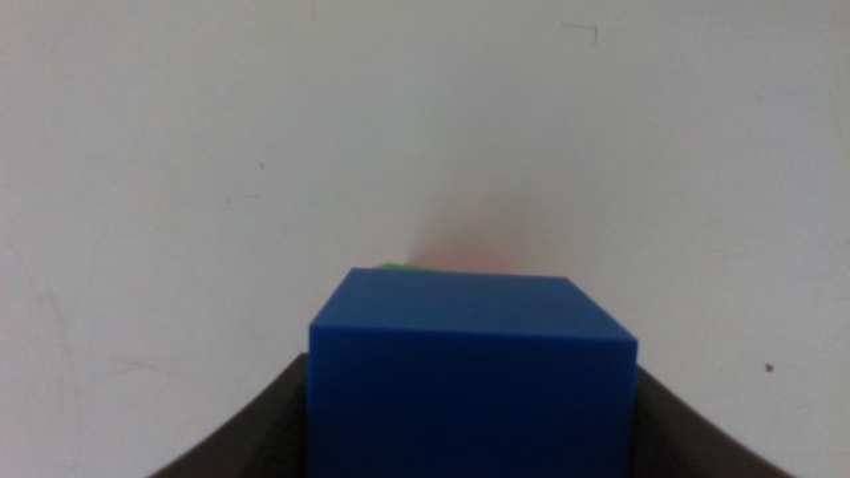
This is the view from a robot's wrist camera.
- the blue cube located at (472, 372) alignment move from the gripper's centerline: Right: 0.2 centimeters, up: 1.6 centimeters
